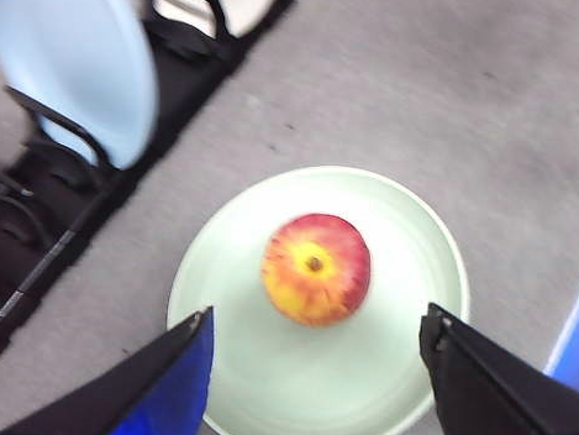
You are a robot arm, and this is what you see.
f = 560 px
The TCP reaches the green plate at [300, 394] after a tool-frame translation of one centimetre left, seventeen centimetres down and nineteen centimetres forward.
The gap between the jaw tips and the apple at [316, 258] is about twenty centimetres.
